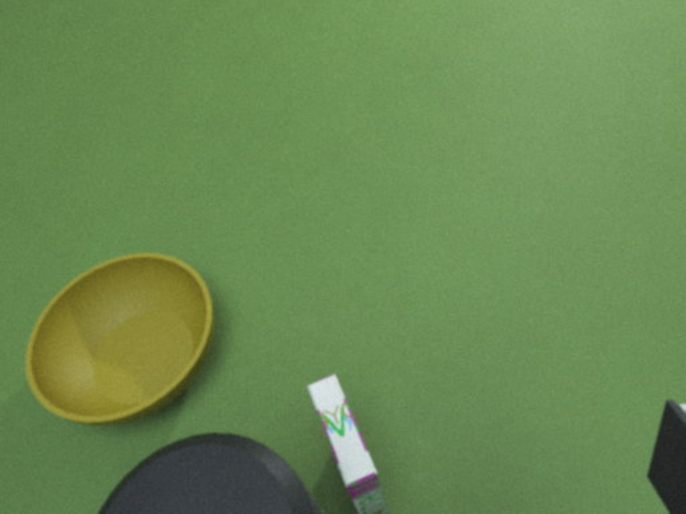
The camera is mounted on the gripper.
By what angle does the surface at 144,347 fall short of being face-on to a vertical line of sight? About 0 deg
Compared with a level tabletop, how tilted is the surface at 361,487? About 89 deg
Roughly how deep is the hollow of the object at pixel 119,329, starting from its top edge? About 1.1in
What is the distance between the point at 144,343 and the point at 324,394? About 5.7in
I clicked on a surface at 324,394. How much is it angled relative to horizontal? About 0 deg
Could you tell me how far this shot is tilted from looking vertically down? About 37 deg
